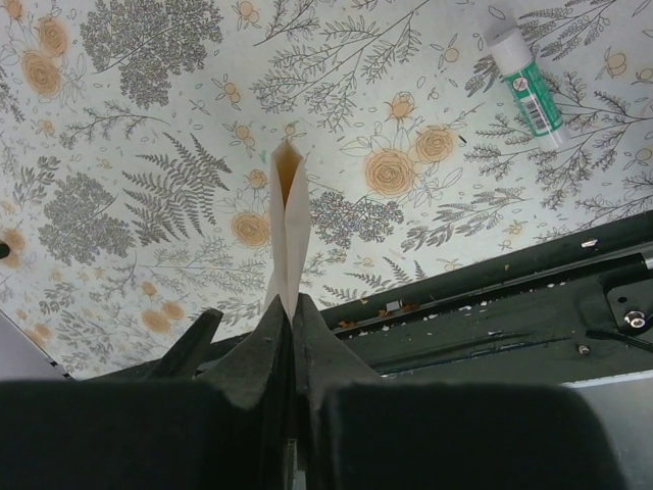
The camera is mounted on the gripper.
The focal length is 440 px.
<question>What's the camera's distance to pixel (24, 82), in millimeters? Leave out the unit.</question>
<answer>393</answer>
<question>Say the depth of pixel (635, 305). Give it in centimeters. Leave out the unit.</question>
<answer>37.0</answer>
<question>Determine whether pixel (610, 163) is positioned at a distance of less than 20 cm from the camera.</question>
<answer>No</answer>
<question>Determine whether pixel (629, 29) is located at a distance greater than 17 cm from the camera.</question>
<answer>Yes</answer>
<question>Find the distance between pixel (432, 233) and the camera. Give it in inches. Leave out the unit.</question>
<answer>15.2</answer>
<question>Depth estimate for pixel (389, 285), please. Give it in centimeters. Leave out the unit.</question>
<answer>42.8</answer>
